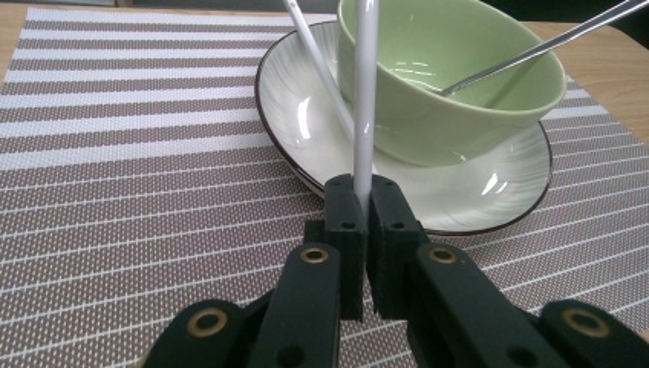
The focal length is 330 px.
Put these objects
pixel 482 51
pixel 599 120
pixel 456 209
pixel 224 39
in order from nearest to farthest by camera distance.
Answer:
pixel 456 209
pixel 482 51
pixel 224 39
pixel 599 120

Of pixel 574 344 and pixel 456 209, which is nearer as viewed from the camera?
pixel 574 344

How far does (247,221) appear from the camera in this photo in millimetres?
167

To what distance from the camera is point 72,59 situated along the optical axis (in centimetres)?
21.3

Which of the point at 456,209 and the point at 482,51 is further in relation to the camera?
the point at 482,51

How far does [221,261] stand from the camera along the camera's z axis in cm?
15.3

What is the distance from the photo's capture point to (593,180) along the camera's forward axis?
0.776 feet

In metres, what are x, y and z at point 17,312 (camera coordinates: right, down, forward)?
(-0.119, 0.049, 0.128)

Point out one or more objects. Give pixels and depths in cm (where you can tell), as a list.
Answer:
- spoon (560, 40): 18.0 cm
- bowl (459, 74)

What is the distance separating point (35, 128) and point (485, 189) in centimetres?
25.5

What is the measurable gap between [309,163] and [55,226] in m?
0.123

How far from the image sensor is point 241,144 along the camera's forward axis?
19.6 cm

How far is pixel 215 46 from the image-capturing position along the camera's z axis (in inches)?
9.75

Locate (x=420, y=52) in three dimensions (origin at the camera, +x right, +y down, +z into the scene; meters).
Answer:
(0.064, -0.088, 0.223)

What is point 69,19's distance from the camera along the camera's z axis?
0.236 m

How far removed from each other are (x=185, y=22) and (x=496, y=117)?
0.787 feet

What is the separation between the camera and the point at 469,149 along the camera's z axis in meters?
0.165

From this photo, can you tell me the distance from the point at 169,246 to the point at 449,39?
0.207 m
